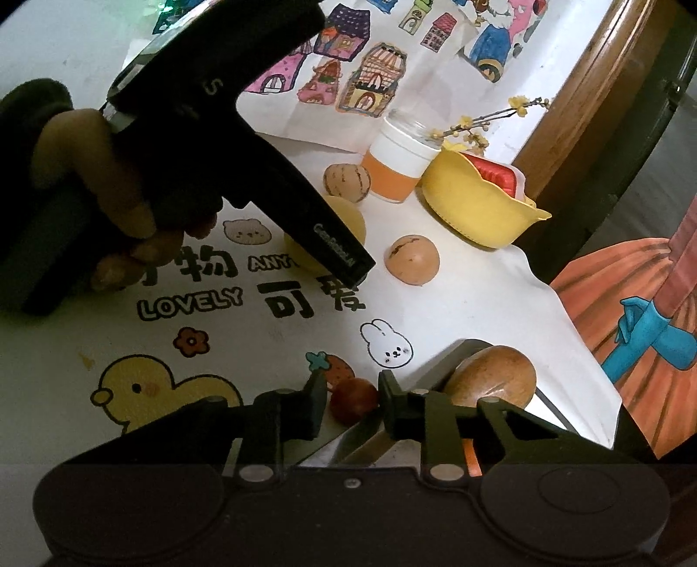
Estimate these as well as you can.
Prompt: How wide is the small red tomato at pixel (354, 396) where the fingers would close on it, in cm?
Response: around 2.5 centimetres

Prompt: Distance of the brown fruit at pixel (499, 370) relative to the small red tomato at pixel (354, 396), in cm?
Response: around 9.1 centimetres

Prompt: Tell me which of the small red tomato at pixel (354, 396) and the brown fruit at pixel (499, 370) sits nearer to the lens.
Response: the small red tomato

